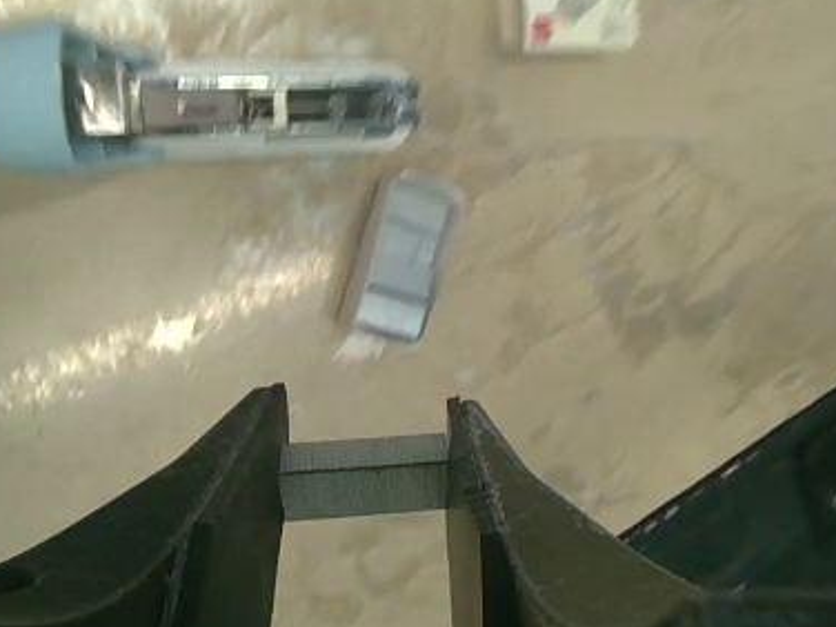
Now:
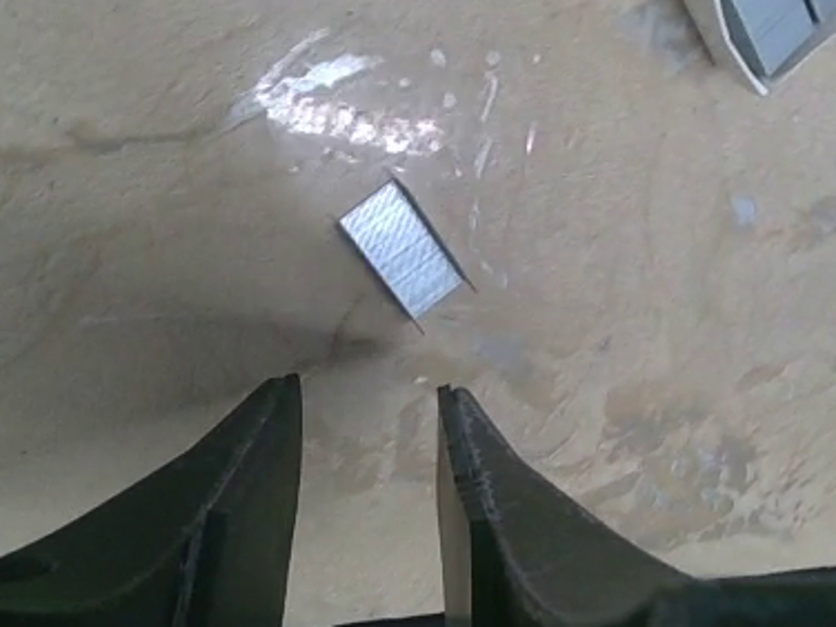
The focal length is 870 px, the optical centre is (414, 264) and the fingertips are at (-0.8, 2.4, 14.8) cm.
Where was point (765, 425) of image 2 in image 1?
[566, 453]
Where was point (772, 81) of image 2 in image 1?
[423, 332]
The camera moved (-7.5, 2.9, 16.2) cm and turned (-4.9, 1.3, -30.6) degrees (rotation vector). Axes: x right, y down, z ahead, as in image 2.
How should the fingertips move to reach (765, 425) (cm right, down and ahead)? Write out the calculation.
In image 1: (566, 453)
Lens distortion: small
Corrected for the turn = (566, 453) rotated by (4.9, -1.3, 30.6) degrees = (448, 424)
Shift in x = 448 - 765 = -317 px
Pixels from centre = 448 - 414 = 34 px
Depth = (focal length * move right - pixels from centre * move ahead) / shift = (870 * (-7.5) - 34 * 16.2) / (-317) = (-6525 - 550.8) / (-317) = -7075.8 / (-317) = 22.3 cm
Right of the camera = (x - centre x) * depth / focal length = (765 - 414) * 22.3 / 870 = 9.0 cm
Down from the camera = (y - centre y) * depth / focal length = (425 - 264) * 22.3 / 870 = 4.1 cm
Offset = (right, down, depth) - fingertips = (9.0, 4.1, 22.3) - (-0.8, 2.4, 14.8) = (9.8, 1.7, 7.5) cm
Between the fingers? no
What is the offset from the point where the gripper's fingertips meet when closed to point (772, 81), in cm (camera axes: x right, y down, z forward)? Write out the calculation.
In image 1: (423, 332)
Lens distortion: small
Corrected for the turn = (423, 332) rotated by (4.9, -1.3, 30.6) degrees = (388, 251)
Shift in x = 388 - 772 = -384 px
Pixels from centre = 388 - 414 = -26 px
Depth = (focal length * move right - pixels from centre * move ahead) / shift = (870 * (-7.5) - (-26) * 16.2) / (-384) = (-6525 - (-421.2)) / (-384) = -6103.8 / (-384) = 15.9 cm
Right of the camera = (x - centre x) * depth / focal length = (772 - 414) * 15.9 / 870 = 6.5 cm
Down from the camera = (y - centre y) * depth / focal length = (81 - 264) * 15.9 / 870 = -3.3 cm
Offset = (right, down, depth) - fingertips = (6.5, -3.3, 15.9) - (-0.8, 2.4, 14.8) = (7.3, -5.7, 1.1) cm
Between the fingers? no
